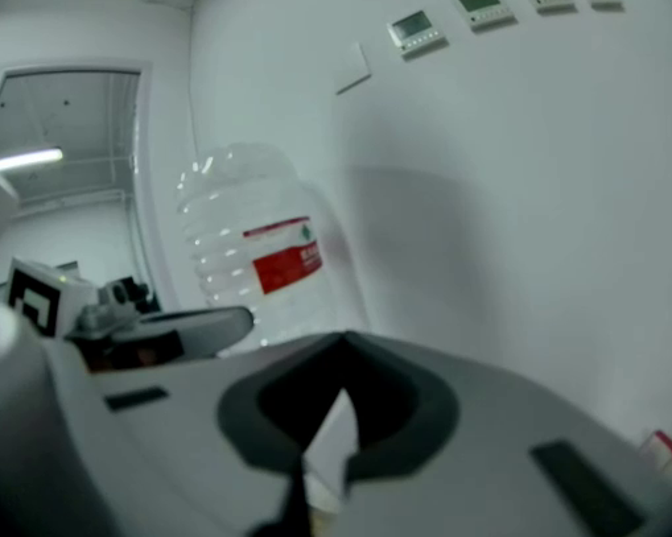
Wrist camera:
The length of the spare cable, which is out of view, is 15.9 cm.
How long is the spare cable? The spare cable is 15.9 cm long.
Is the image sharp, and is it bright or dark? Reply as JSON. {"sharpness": "slightly blurry", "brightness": "bright"}
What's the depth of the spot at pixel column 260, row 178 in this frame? 27.8 centimetres
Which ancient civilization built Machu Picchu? The Inca
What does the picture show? A fisheye view past a grey gripper shows a large clear plastic bottle with a red label against a white wall, with a doorway and a black-and-white marker on the left.
